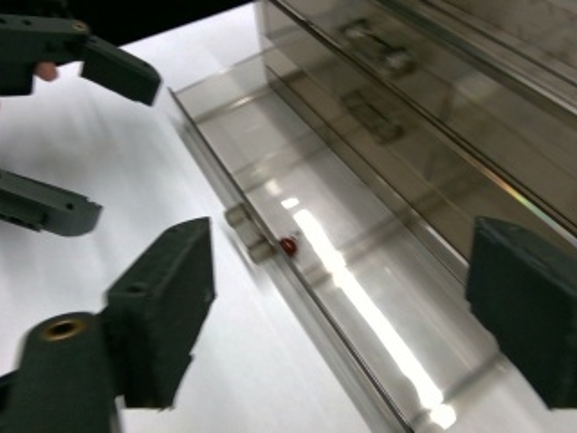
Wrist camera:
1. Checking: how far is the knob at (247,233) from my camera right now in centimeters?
19.4 centimeters
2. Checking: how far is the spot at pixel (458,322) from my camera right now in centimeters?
17.2 centimeters
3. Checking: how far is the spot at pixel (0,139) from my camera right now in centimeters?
27.9 centimeters
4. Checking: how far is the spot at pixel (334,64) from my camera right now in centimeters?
19.3 centimeters
